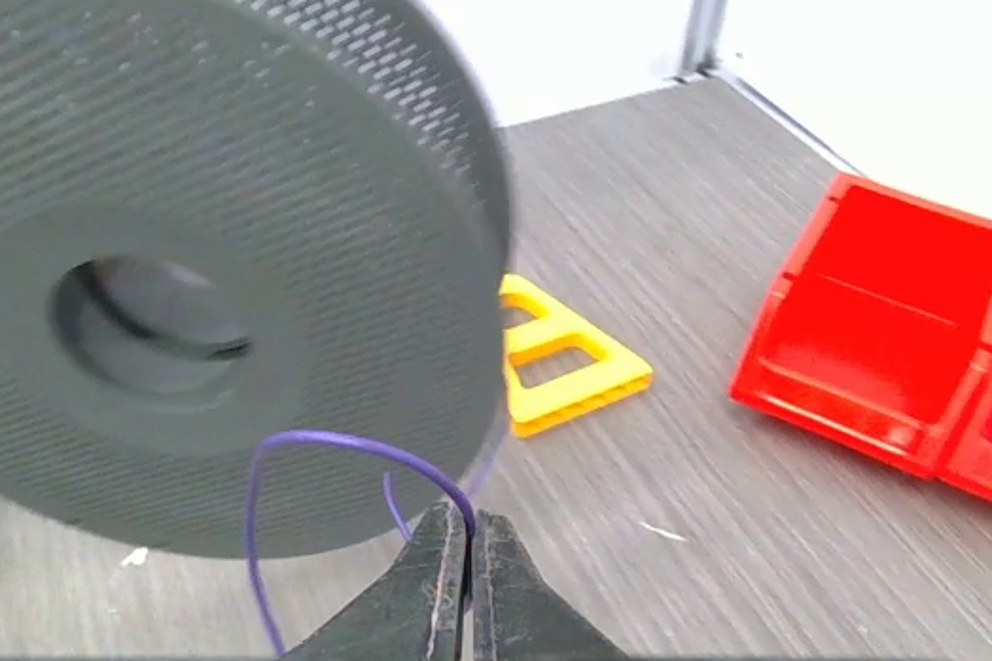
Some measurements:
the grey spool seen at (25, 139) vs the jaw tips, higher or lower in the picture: higher
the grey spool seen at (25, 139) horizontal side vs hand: left
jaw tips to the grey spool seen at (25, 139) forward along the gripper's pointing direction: 83 mm
